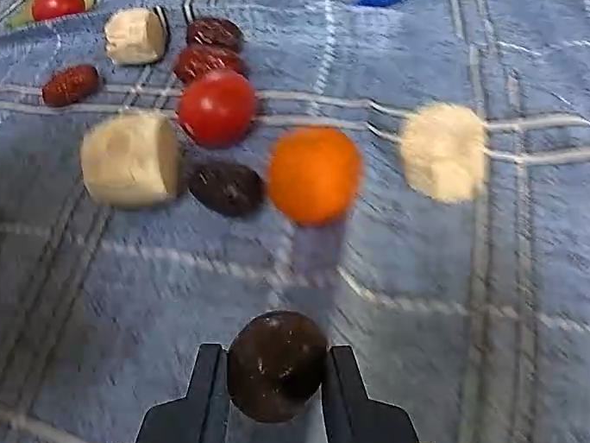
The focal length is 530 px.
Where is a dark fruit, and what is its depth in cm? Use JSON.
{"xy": [274, 376], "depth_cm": 11.3}
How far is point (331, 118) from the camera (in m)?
0.210
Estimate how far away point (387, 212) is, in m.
0.178
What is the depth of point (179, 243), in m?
0.182
